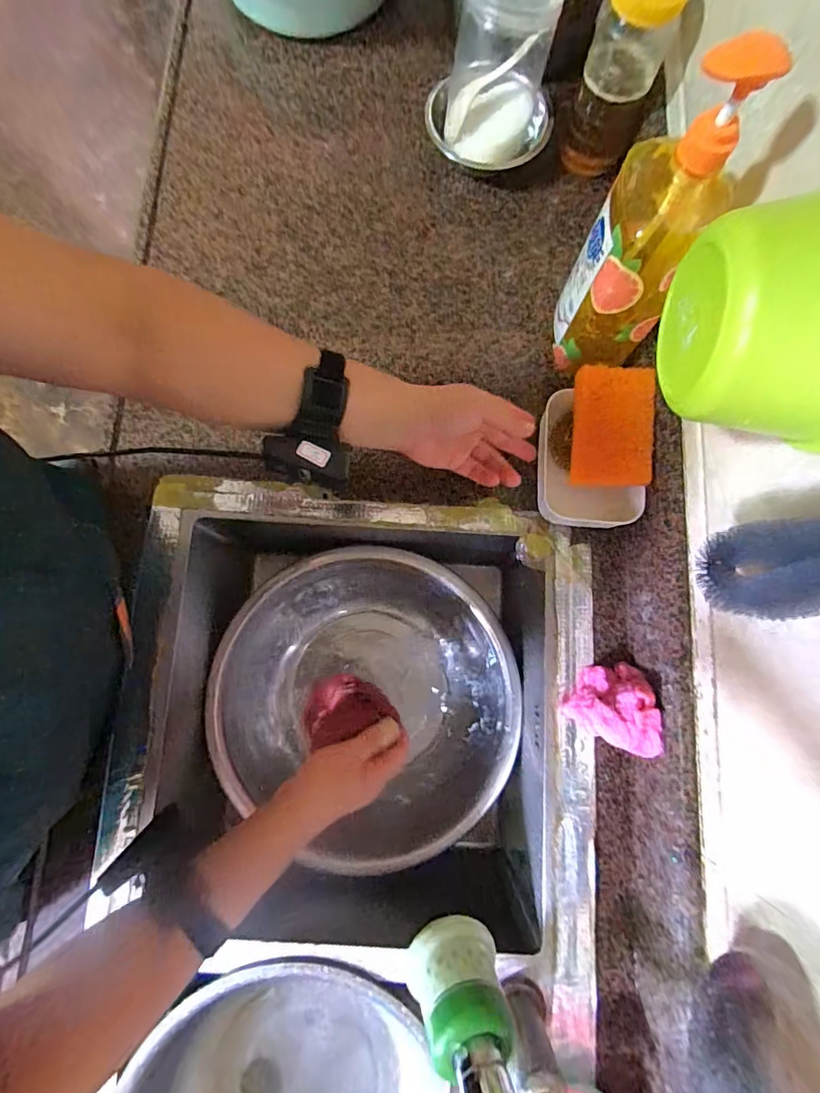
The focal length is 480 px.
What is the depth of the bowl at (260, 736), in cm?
64.5
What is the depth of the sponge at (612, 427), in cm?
50.6
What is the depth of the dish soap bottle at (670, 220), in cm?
43.9
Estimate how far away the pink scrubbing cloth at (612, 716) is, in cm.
47.5
